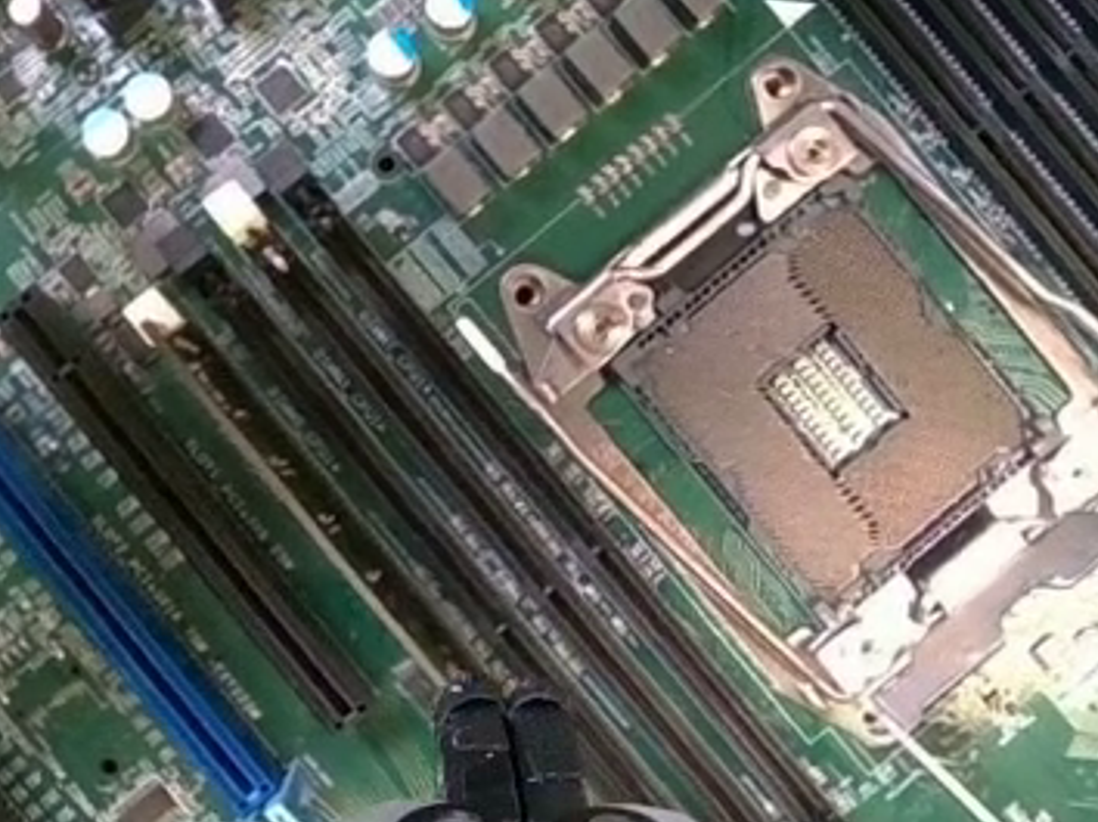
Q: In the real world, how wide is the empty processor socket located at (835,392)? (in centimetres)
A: 5.8 centimetres.
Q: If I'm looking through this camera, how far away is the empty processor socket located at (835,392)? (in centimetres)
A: 20.9 centimetres.
